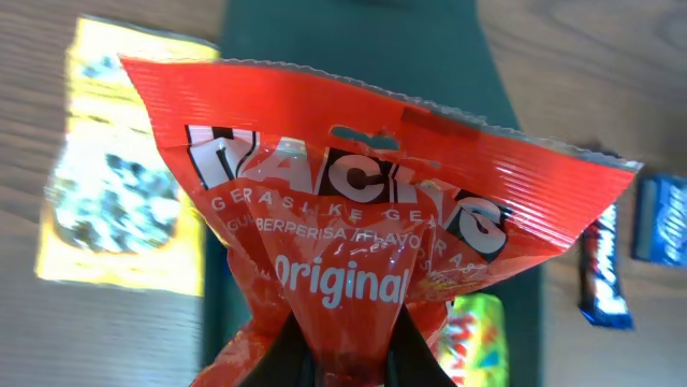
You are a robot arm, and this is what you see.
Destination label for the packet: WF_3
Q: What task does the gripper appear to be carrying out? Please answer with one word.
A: Grasping
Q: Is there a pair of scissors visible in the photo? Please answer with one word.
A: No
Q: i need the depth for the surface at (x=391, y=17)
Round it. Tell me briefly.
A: The camera is 27 centimeters from the surface at (x=391, y=17).
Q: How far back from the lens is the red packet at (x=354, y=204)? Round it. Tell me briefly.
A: I'd say 8 centimeters.
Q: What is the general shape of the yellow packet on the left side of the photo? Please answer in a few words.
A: Roughly rectangular
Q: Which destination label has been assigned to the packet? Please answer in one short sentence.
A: The destination label assigned to the packet is WF_3.
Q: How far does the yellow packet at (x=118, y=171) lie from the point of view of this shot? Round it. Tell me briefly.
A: I'd say 20 centimeters.
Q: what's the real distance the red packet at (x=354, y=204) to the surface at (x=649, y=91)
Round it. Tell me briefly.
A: Around 39 centimeters.
